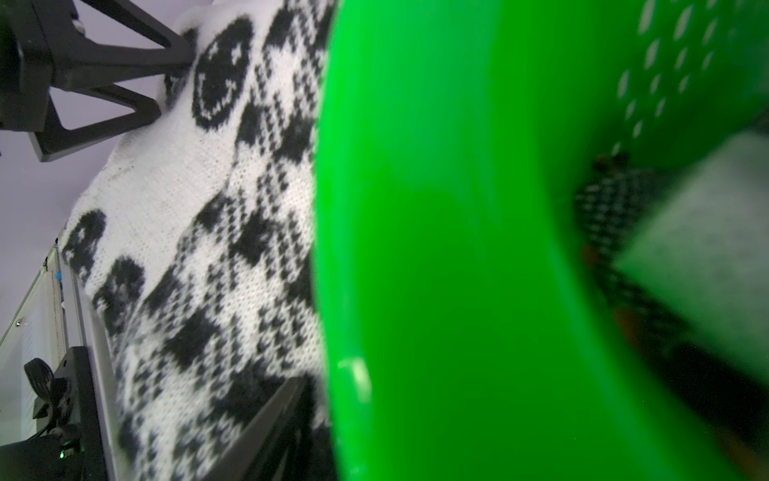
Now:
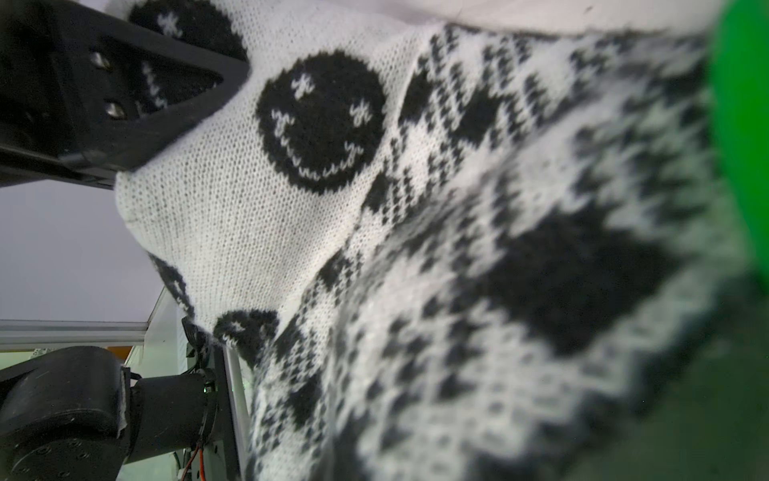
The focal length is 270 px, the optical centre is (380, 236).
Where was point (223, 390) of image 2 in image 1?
[93, 444]
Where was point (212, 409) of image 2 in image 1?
[75, 476]
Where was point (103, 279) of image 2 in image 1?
out of view
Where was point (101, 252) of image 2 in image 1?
out of view
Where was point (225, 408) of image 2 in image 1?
[99, 472]
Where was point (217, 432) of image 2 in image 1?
on the gripper
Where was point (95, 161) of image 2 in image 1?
moved
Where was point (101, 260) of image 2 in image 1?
out of view
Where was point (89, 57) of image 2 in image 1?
out of view
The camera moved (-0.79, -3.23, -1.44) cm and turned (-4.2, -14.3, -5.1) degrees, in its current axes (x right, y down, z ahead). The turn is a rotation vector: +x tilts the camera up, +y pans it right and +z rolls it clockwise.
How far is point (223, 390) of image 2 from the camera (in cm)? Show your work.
In image 1: (93, 444)
Lens distortion: small, but non-square pixels can throw off triangulation
Depth by eye ≈ 27.7 cm
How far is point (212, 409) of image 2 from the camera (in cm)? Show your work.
In image 1: (75, 476)
Lens distortion: small, but non-square pixels can throw off triangulation
Depth by eye ≈ 27.2 cm
